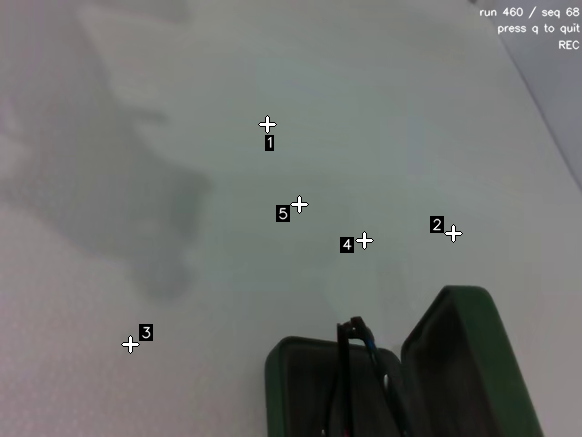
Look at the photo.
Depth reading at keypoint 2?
0.374 m
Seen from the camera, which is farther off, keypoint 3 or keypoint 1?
keypoint 1
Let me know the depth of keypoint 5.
0.319 m
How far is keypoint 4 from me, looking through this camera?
0.327 m
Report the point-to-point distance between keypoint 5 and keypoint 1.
0.060 m
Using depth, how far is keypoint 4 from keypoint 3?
0.154 m
